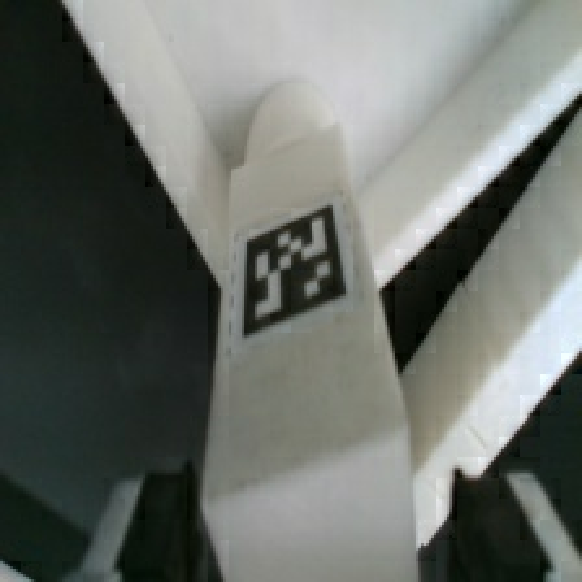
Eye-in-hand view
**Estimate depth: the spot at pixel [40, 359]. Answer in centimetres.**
The z-distance from the camera to the spot at pixel [40, 359] is 16.6 cm.

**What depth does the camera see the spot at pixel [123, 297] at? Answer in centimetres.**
The distance from the camera to the spot at pixel [123, 297] is 15.9 cm.

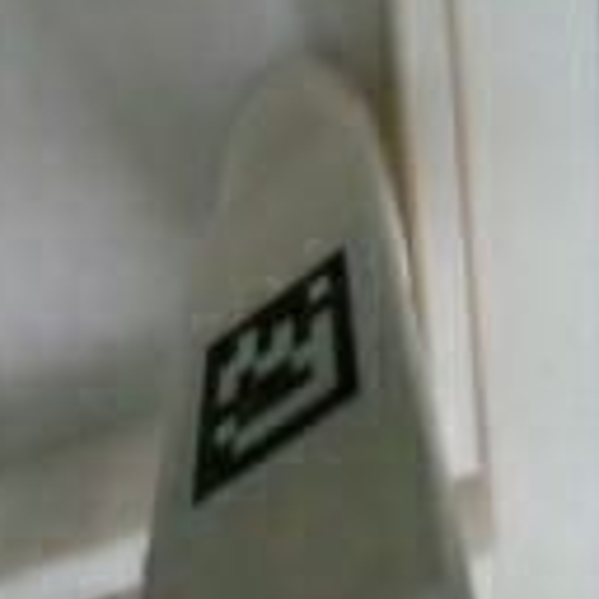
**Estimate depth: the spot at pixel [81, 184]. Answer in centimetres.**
The z-distance from the camera to the spot at pixel [81, 184] is 14.6 cm.

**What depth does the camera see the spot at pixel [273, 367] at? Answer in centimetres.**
The distance from the camera to the spot at pixel [273, 367] is 8.9 cm.

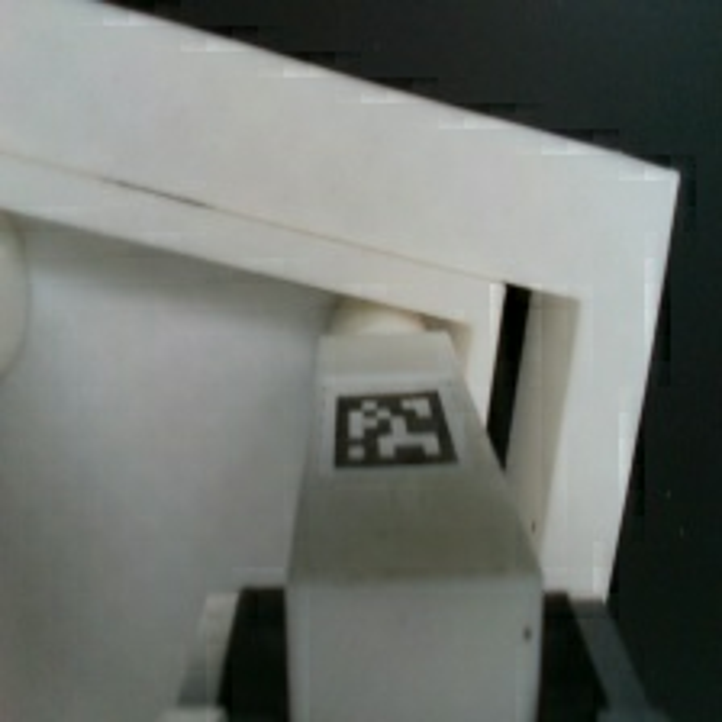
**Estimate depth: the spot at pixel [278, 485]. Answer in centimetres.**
The z-distance from the camera to the spot at pixel [278, 485] is 15.5 cm.

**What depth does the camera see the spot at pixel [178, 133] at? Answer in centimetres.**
The distance from the camera to the spot at pixel [178, 133] is 11.1 cm.

